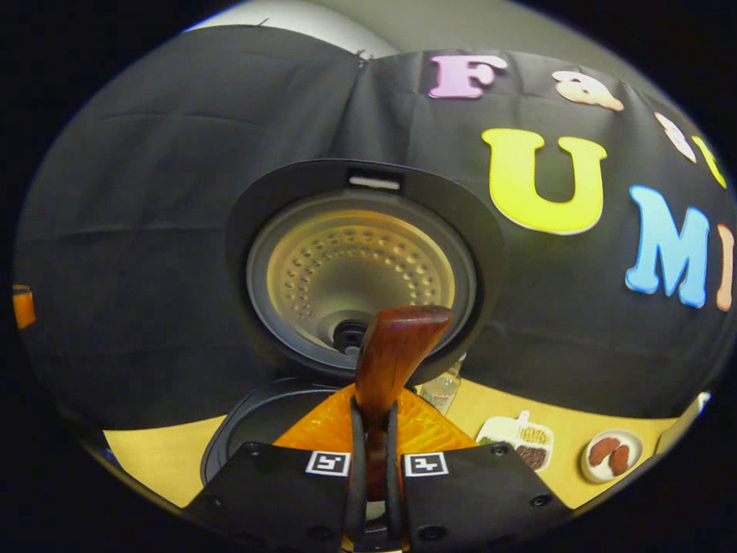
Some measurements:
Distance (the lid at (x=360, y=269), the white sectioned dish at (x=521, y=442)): 46.3 centimeters
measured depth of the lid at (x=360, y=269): 19.3 centimeters
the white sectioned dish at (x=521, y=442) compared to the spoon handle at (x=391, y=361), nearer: the spoon handle
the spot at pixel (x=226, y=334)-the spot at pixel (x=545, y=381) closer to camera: the spot at pixel (x=545, y=381)
